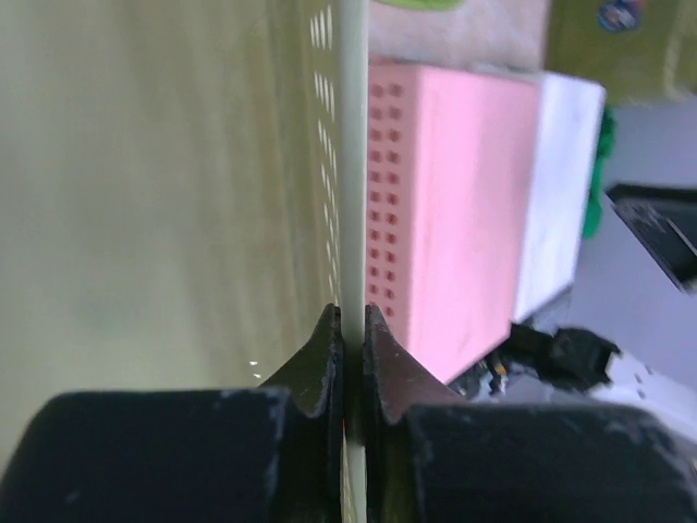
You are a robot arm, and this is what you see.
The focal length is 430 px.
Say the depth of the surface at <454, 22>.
41.7 centimeters

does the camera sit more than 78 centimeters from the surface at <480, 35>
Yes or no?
No

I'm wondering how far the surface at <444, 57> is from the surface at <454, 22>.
3.6 centimeters

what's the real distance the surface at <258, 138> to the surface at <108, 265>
12.1 centimeters

